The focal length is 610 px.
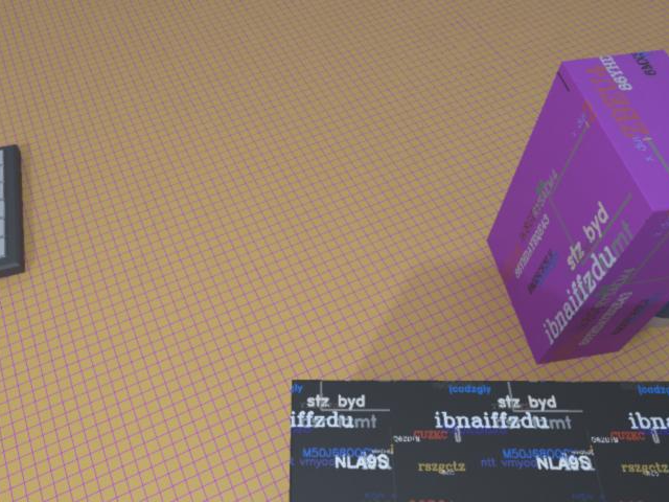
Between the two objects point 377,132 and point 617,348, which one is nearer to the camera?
point 617,348

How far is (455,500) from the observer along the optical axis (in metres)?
0.226

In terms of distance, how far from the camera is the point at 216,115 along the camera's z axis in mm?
557

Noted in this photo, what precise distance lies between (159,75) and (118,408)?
333 mm

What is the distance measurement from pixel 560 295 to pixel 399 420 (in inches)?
7.25

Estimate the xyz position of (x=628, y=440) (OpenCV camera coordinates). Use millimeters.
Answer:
(114, 73, 241)

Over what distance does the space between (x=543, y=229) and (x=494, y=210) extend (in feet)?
0.376

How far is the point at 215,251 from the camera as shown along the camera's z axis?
473 millimetres

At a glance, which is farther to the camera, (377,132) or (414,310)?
(377,132)

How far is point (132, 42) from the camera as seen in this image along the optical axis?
61.3 cm

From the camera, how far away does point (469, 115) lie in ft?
1.859

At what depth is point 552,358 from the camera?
1.390 ft

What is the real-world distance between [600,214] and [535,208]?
0.072 m

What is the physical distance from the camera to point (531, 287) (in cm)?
42.0

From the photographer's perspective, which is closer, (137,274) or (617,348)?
(617,348)

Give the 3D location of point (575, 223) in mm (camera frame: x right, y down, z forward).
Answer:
(137, -16, 353)

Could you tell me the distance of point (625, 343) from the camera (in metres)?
0.426
